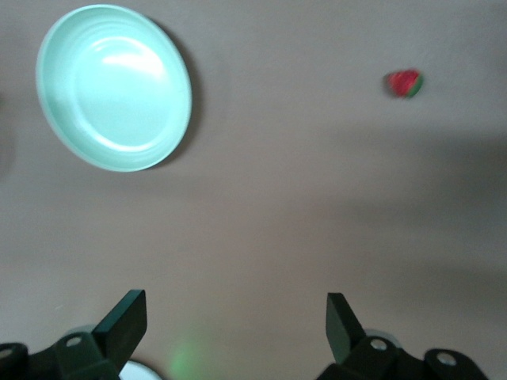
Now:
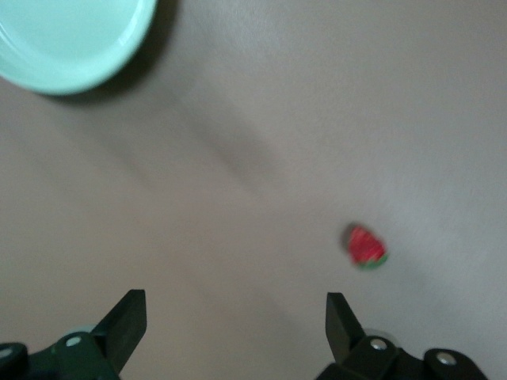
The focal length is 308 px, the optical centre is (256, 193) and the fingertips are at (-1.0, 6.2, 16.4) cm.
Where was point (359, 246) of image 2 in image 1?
[398, 85]
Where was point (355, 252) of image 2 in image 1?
[399, 89]
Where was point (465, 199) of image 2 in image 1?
out of view
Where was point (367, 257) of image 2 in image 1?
[407, 87]
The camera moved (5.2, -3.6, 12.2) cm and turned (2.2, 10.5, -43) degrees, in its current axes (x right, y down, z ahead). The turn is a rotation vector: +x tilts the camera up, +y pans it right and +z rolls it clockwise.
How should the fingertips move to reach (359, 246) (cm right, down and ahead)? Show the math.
In image 1: (398, 85)
Lens distortion: small
Corrected for the turn = (398, 85) rotated by (-2.2, -10.5, 43) degrees = (366, 201)
Shift in y = 201 - 246 = -45 px
Pixels from centre = 201 - 193 = 8 px
Depth = (focal length × move down - pixels from centre × move ahead) / shift = (308 × (-3.6) - 8 × 12.2) / (-45) = (-1108.8 - 97.6) / (-45) = -1206.4 / (-45) = 26.8 cm
Right of the camera = (x - centre x) × depth / focal length = (359 - 256) × 26.8 / 308 = 9.0 cm
Down from the camera = (y - centre y) × depth / focal length = (246 - 193) × 26.8 / 308 = 4.6 cm
From the fingertips = (right, down, depth) - fingertips = (9.0, 4.6, 26.8) - (-1.0, 6.2, 16.4) = (10.0, -1.6, 10.4) cm
Would closing now pinch that exact spot? no
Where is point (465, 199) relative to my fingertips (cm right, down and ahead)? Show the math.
In image 1: out of view, so can't triangulate
Depth ≈ 26.0 cm
Right of the camera ≈ 17.9 cm
Down from the camera ≈ 0.6 cm
From the fingertips = (right, down, depth) - fingertips = (17.9, 0.6, 26.0) - (-1.0, 6.2, 16.4) = (18.9, -5.6, 9.6) cm
Would closing now pinch that exact spot? no
